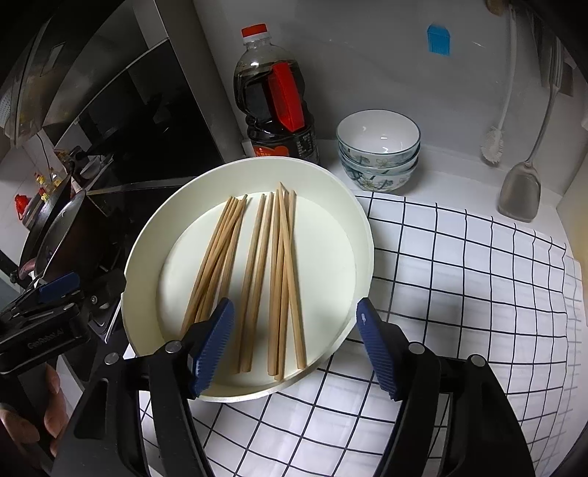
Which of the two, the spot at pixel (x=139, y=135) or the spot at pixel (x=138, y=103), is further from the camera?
The spot at pixel (x=139, y=135) sits farther back.
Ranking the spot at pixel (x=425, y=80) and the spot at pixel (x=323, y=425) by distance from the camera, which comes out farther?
Looks like the spot at pixel (x=425, y=80).
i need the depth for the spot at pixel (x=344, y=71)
Close to 0.252 m.
